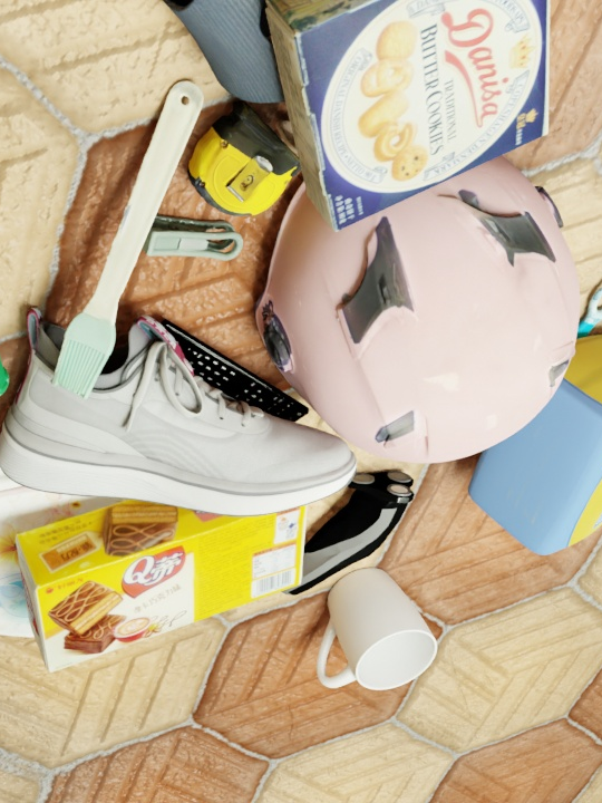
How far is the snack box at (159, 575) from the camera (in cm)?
83.8
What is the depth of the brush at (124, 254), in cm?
67.2
